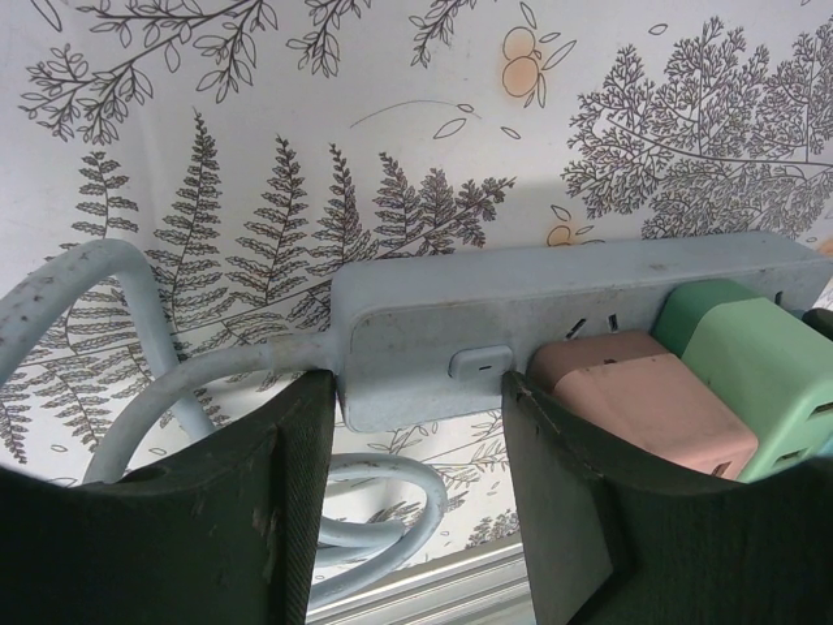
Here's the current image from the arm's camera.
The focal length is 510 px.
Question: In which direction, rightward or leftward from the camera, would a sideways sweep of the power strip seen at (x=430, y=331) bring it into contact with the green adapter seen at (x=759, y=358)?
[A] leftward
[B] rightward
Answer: B

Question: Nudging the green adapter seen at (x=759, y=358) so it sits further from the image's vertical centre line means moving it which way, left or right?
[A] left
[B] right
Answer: B

